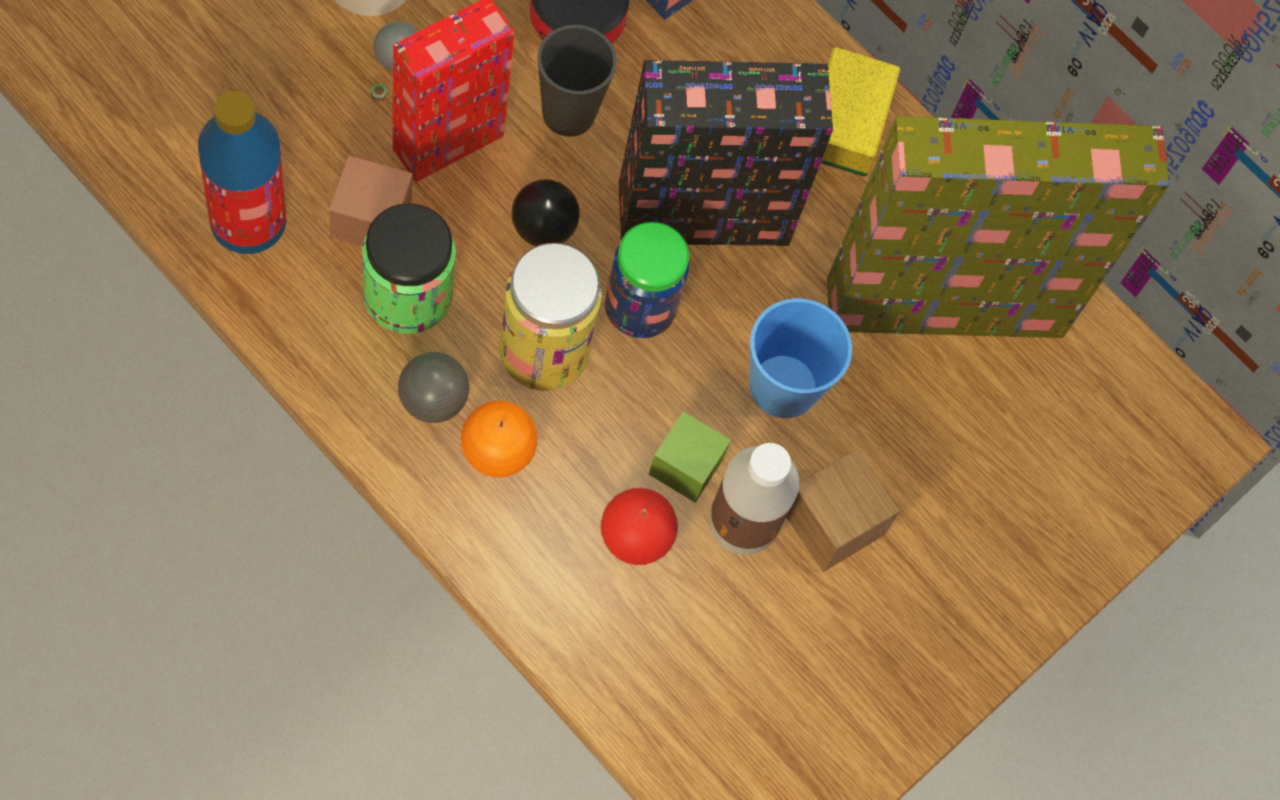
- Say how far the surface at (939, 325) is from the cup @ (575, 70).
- 37 centimeters
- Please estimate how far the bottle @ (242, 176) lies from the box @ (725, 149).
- 37 centimeters
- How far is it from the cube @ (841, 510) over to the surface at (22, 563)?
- 105 centimeters
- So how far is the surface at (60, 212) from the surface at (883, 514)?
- 121 centimeters
